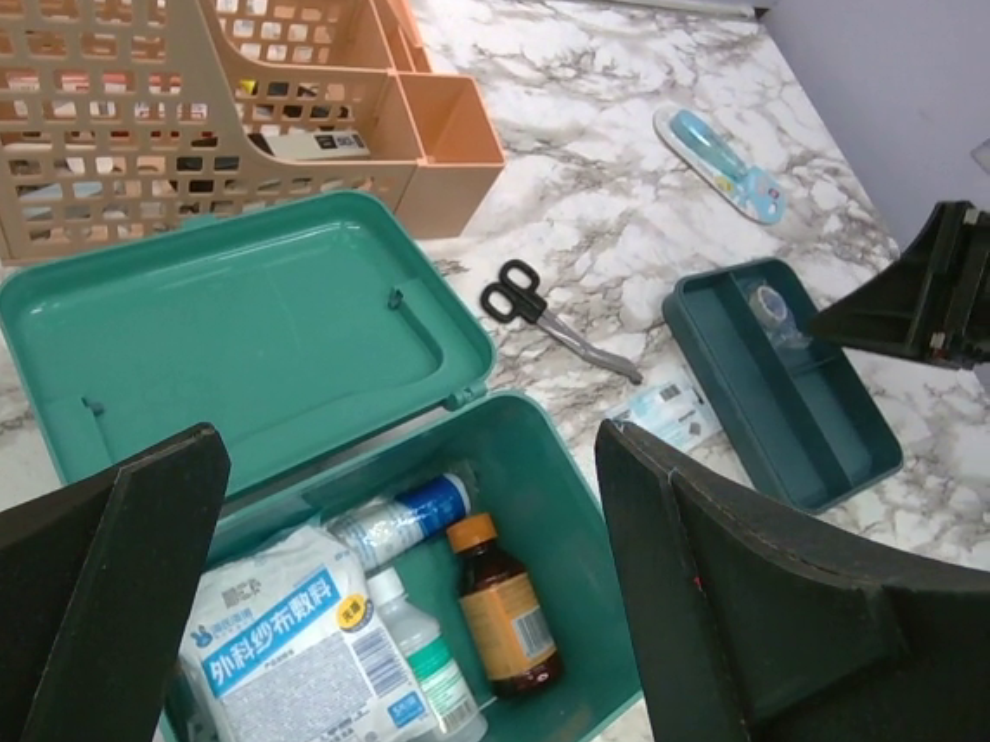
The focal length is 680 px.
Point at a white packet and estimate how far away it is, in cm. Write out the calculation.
Location: (295, 670)
Opposite edges: (203, 707), (382, 623)
Apparent size = √((382 − 203)² + (707 − 623)²) = 198 px
Physical size ≈ 8.5 cm
Depth = focal length × physical size ÷ apparent size = 680 × 8.5 ÷ 198 = 29.2 cm
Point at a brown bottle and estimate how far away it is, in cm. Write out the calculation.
Location: (499, 602)
Opposite edges: (465, 519), (533, 691)
Apparent size = √((533 − 465)² + (691 − 519)²) = 185 px
Physical size ≈ 10.0 cm
Depth = focal length × physical size ÷ apparent size = 680 × 10.0 ÷ 185 = 36.8 cm
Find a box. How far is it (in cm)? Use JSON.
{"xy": [295, 326], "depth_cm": 37.3}
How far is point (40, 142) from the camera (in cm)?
34.7
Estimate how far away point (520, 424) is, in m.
0.368
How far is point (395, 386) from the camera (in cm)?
36.2
